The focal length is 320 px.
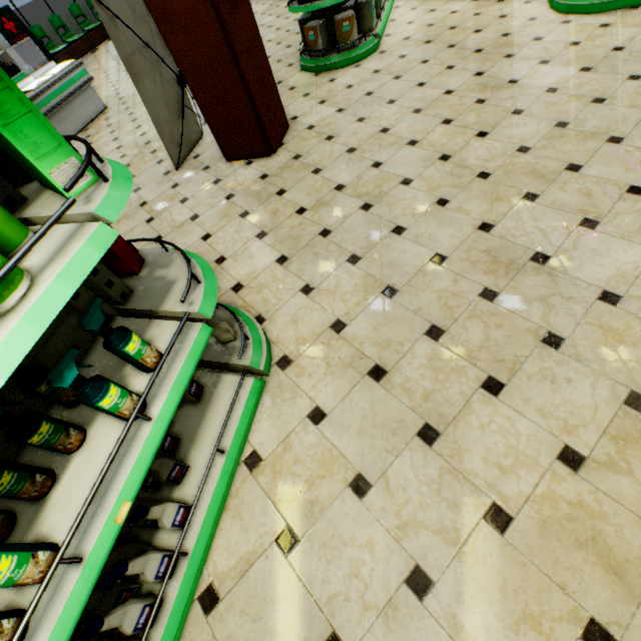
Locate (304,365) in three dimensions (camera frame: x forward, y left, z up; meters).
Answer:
(2.11, 0.10, -0.29)

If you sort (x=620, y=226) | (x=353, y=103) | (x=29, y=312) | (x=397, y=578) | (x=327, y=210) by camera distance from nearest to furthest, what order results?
(x=29, y=312) → (x=397, y=578) → (x=620, y=226) → (x=327, y=210) → (x=353, y=103)

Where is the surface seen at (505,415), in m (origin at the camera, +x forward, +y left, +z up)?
(1.65, -0.95, -0.49)

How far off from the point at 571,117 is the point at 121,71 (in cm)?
1026

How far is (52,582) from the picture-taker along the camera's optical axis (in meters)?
1.03

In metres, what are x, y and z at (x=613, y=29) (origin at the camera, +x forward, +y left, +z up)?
(3.42, -3.13, 3.11)

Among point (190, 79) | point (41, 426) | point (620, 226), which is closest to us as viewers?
point (41, 426)

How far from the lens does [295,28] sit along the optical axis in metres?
6.45

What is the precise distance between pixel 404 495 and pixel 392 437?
10.9 inches

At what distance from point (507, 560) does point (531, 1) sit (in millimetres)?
6440

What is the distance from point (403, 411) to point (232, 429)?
38.0 inches

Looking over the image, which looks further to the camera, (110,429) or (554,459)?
(554,459)

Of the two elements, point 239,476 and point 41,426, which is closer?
point 41,426

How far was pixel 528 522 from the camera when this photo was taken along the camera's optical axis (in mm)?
1393

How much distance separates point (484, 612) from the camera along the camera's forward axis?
1.28 m

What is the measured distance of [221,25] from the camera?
2.85m

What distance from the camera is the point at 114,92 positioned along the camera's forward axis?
286 inches

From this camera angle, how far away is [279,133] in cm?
385

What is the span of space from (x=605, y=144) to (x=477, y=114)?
116 centimetres

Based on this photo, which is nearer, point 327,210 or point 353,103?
point 327,210

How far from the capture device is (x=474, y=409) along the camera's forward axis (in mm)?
1698

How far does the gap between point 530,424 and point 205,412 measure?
1.76m

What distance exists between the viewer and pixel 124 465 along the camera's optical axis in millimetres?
1199
